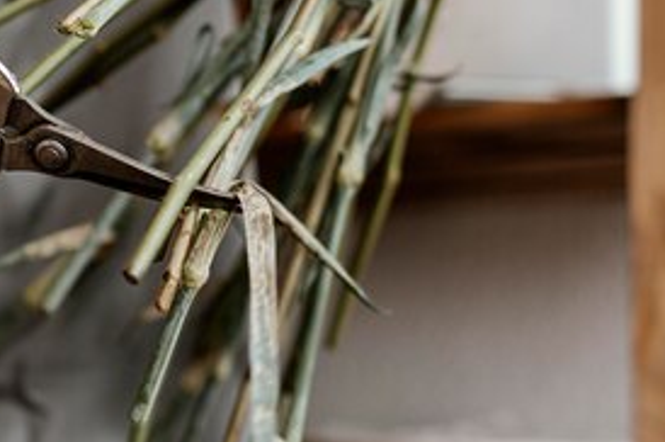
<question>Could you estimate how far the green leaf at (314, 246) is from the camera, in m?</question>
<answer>0.524 metres, roughly.</answer>
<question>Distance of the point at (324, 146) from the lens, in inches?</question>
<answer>I'd estimate 26.3 inches.</answer>
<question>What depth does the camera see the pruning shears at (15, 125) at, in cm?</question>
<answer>Maybe 53.2 centimetres.</answer>
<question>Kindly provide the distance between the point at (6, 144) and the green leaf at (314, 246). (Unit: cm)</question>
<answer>Estimated: 8.1 centimetres.</answer>
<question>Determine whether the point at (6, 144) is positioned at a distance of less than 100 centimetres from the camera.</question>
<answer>yes</answer>
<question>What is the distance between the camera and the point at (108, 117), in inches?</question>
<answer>Approximately 31.1 inches.</answer>
